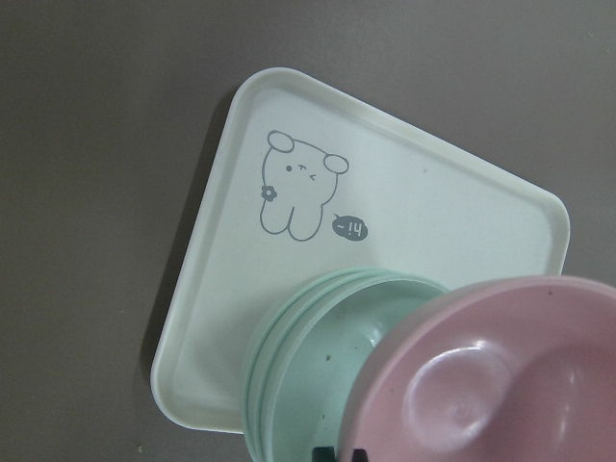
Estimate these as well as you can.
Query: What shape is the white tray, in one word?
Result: Rectangular
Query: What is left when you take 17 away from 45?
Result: Twenty-eight
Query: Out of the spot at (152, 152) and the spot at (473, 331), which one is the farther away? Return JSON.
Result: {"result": "spot at (152, 152)"}
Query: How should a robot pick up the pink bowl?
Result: Grip it gently by the rim.
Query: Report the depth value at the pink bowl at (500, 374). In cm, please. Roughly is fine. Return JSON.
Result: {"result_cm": 21}
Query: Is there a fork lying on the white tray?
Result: No, there is no fork on the tray.
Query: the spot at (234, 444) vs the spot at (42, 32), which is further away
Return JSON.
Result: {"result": "spot at (234, 444)"}
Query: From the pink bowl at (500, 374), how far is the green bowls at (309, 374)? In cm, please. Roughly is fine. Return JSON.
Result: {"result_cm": 10}
